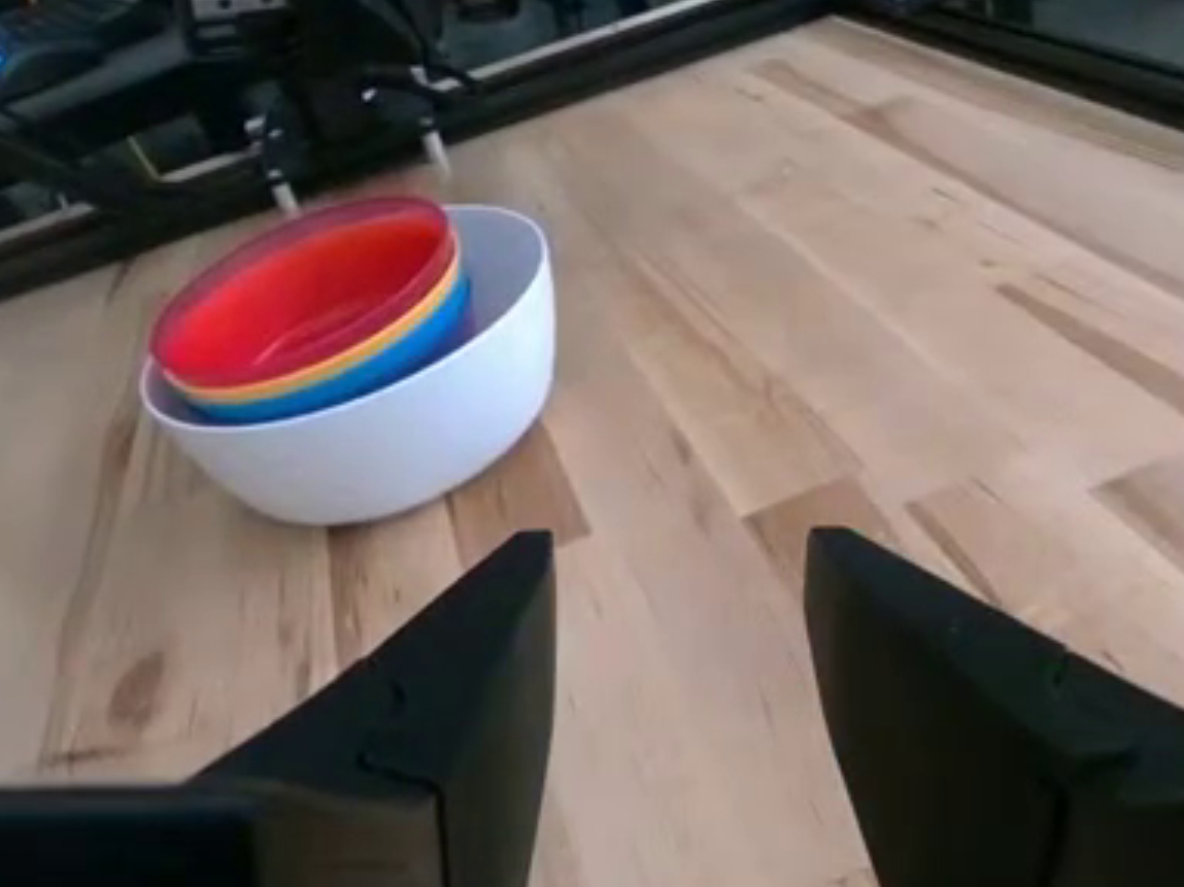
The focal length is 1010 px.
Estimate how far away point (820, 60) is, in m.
0.676
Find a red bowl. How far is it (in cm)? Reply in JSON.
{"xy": [329, 273], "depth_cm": 42.9}
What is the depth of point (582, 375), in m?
0.413
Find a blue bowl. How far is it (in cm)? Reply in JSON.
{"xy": [406, 356], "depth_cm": 34.5}
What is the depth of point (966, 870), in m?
0.072
